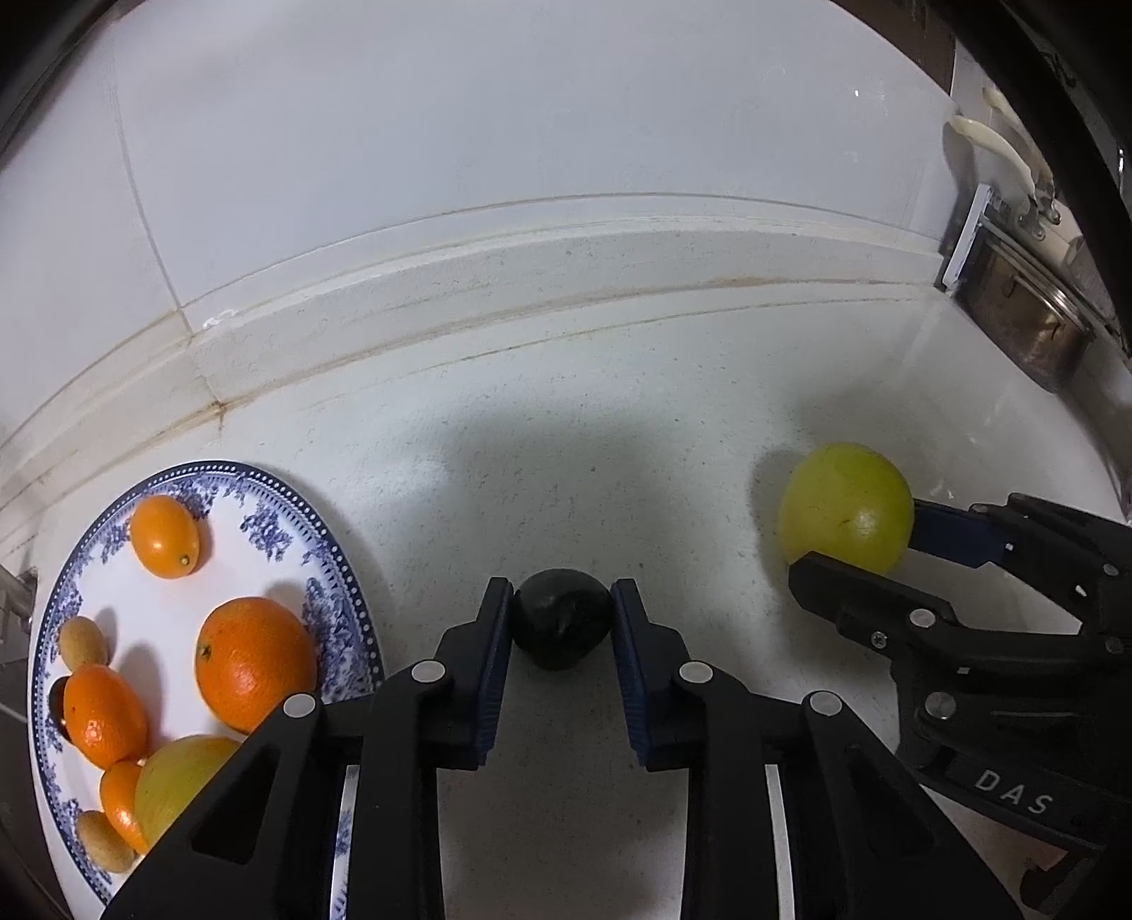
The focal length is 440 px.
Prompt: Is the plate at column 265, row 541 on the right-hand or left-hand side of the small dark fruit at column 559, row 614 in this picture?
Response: left

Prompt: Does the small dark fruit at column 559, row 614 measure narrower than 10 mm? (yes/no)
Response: no

